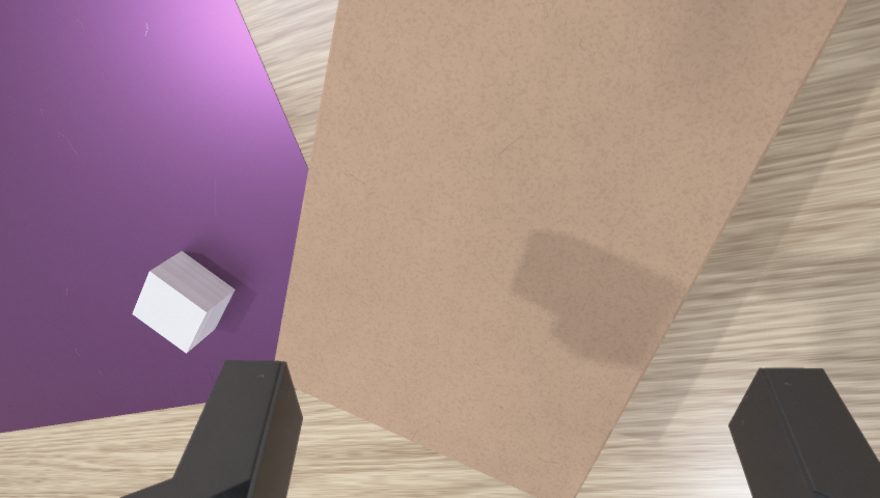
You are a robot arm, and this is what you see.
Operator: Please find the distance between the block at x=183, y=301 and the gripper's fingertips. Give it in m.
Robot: 0.157 meters
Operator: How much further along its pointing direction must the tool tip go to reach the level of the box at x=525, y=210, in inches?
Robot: 2.1 inches
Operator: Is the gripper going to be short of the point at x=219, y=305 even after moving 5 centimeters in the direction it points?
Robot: Yes
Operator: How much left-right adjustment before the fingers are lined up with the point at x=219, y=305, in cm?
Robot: Left 9.8 centimeters
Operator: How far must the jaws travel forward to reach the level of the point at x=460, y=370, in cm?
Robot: 4.1 centimeters
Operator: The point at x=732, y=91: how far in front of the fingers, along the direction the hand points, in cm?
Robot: 5.2 centimeters
